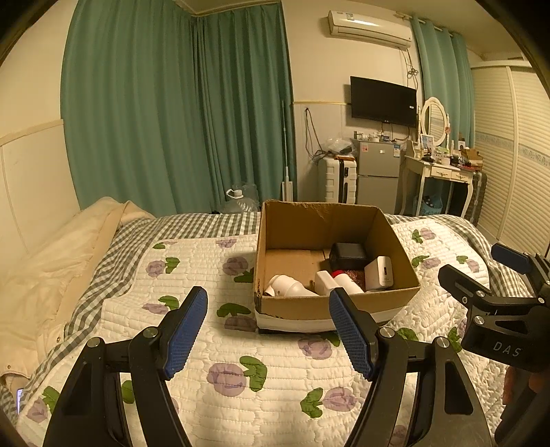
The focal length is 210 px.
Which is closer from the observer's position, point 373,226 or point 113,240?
point 373,226

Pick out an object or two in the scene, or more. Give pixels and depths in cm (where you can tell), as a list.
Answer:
- open cardboard box (320,227): 38.6 cm
- black box (348,254): 35.2 cm
- water jug (241,199)
- cream duvet (52,261)

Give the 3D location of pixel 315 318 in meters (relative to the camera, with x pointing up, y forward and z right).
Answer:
(-0.101, 0.238, 0.059)

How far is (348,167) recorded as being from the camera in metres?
1.569

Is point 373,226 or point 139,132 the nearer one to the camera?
point 373,226

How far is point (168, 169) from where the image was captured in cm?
144.6

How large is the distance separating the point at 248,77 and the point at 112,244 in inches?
80.23

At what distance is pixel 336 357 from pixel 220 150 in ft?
7.224

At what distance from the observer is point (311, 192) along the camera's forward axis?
215.4cm

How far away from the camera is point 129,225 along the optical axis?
562 mm

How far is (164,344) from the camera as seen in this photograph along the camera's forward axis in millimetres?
66

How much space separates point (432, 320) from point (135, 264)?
561 mm

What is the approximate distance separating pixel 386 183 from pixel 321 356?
178.6cm

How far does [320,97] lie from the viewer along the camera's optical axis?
1.683 meters

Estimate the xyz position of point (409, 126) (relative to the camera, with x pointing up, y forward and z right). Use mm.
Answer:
(1090, 1561, 1428)

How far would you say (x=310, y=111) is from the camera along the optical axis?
5.793 ft

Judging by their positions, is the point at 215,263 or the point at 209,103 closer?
the point at 215,263

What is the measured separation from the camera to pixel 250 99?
1.802m
